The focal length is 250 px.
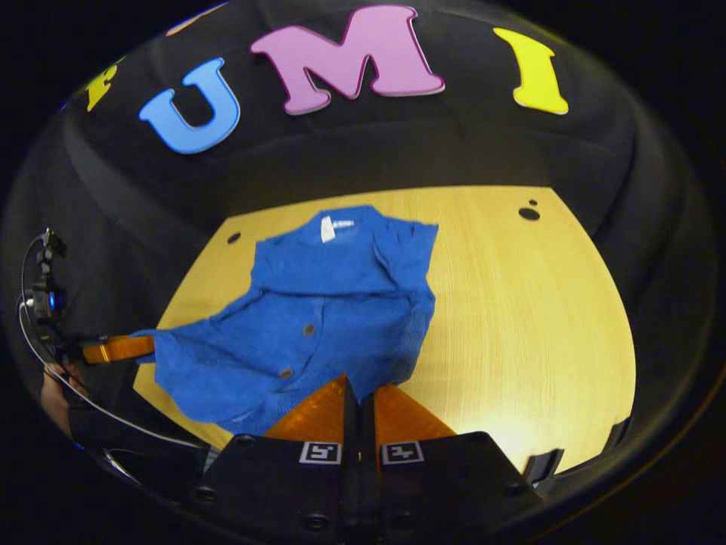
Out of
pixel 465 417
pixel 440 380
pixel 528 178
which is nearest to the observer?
pixel 465 417

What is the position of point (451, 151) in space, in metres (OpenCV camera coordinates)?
(0.219, -0.333, 0.496)

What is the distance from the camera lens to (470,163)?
0.518m

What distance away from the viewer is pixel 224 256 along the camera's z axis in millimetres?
656

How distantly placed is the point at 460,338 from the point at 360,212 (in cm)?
42.0

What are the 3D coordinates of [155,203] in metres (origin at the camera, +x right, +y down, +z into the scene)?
(-0.826, -0.326, 0.667)

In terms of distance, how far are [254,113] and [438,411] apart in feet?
2.498

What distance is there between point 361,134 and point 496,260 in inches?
17.02

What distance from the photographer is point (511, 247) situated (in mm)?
428

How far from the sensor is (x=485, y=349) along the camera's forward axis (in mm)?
304

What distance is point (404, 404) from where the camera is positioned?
0.336 ft

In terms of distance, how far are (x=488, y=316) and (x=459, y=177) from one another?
1.435ft

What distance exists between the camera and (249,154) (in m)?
0.553

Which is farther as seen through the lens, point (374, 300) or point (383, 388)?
point (374, 300)

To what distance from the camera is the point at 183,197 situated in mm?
697

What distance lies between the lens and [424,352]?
0.329m

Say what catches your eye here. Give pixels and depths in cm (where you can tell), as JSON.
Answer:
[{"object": "garment", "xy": [320, 310], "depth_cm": 41.0}, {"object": "cable", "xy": [93, 405]}, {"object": "dark bracket", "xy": [543, 462]}]
